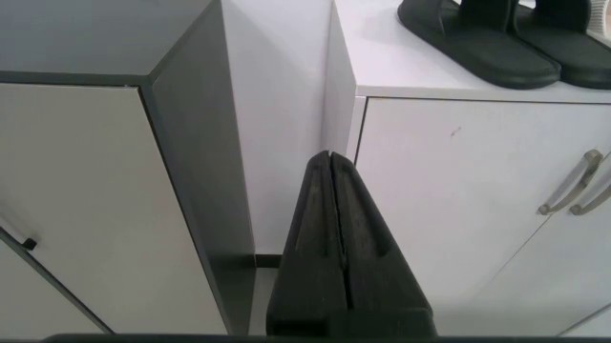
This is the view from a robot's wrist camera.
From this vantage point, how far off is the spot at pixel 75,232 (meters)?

Close to 0.342 meters.

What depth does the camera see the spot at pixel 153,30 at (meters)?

I'd say 0.294 meters.

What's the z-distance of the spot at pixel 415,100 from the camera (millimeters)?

The camera is 224 millimeters from the spot at pixel 415,100.

